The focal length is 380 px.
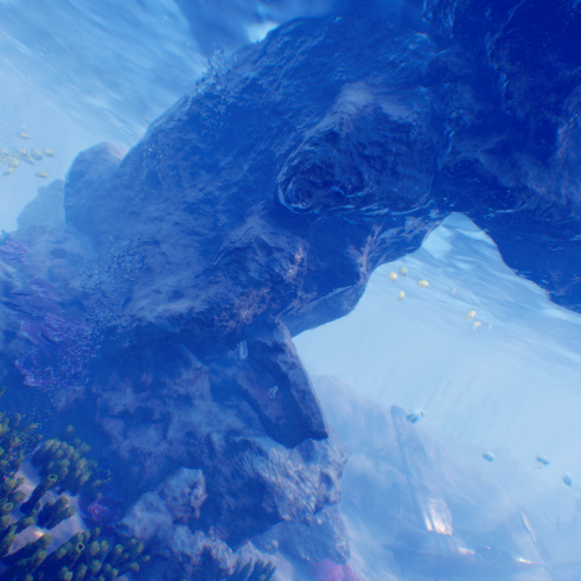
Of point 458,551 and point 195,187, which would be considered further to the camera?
point 458,551

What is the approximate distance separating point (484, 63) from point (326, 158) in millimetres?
3195

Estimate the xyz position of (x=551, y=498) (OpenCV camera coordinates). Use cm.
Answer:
(2051, 1636, 3188)

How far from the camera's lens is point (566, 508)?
31445 millimetres

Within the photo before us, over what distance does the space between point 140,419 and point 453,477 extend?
2016 cm

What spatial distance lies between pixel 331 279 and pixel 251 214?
2800 millimetres

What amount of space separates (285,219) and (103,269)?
649cm

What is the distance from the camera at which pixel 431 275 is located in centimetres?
2840

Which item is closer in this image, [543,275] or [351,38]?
[351,38]

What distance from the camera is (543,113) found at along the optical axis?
671 centimetres

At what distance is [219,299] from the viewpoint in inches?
353

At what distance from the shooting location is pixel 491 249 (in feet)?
60.1

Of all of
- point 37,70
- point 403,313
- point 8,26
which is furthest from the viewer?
point 403,313

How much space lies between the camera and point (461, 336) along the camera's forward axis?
50.5 metres

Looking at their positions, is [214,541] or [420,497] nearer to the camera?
[214,541]

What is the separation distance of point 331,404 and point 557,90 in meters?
17.9

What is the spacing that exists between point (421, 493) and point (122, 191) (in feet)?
58.9

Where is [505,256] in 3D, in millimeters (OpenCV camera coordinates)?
(5460, -888, 10031)

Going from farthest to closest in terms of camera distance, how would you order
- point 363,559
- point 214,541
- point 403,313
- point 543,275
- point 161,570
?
point 403,313 → point 363,559 → point 543,275 → point 214,541 → point 161,570

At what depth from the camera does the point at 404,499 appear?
17814 millimetres

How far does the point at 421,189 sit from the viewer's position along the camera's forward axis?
8.63 meters

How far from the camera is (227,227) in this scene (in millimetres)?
10441

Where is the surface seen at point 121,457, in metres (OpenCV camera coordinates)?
(-3.84, 3.75, 8.48)
